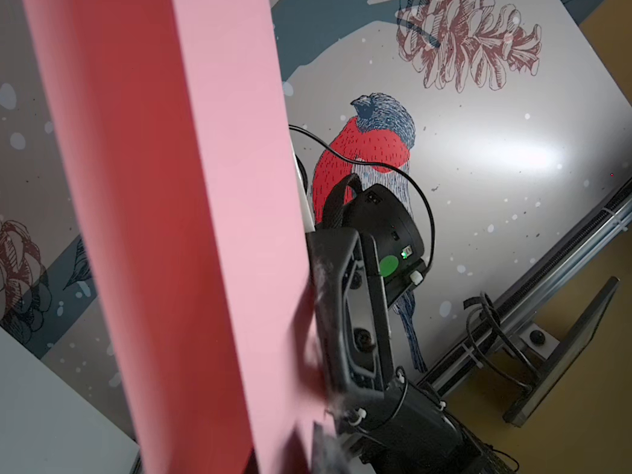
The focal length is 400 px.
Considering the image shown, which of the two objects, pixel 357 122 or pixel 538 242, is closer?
pixel 357 122

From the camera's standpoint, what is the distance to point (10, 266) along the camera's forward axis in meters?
0.62

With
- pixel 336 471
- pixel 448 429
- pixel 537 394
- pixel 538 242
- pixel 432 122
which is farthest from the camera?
pixel 538 242

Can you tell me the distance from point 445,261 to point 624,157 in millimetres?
336

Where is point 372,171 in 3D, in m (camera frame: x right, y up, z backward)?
(0.089, 0.100, -0.661)

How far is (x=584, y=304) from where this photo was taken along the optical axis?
2.580 feet

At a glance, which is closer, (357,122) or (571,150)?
(357,122)

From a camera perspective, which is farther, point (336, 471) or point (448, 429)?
point (448, 429)

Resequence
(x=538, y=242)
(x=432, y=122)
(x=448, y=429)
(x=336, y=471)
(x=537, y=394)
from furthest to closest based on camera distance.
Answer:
(x=538, y=242), (x=432, y=122), (x=537, y=394), (x=448, y=429), (x=336, y=471)

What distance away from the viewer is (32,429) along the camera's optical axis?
1.687ft

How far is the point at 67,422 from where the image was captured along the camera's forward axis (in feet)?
1.85

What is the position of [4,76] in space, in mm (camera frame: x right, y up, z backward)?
(-459, 221, -563)

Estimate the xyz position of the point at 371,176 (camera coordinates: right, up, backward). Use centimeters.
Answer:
(8.7, 9.3, -66.3)

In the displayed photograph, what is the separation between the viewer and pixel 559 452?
34.88 inches

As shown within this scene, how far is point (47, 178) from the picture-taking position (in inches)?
23.65

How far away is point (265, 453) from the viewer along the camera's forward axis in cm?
8.9

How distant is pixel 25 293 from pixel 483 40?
81.8cm

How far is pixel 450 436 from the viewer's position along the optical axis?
0.38 meters

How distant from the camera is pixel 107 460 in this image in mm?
577

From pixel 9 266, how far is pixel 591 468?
3.835 ft

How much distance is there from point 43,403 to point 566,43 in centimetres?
92.8

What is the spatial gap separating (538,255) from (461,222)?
0.495 ft

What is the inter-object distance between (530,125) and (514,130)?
1.08 inches
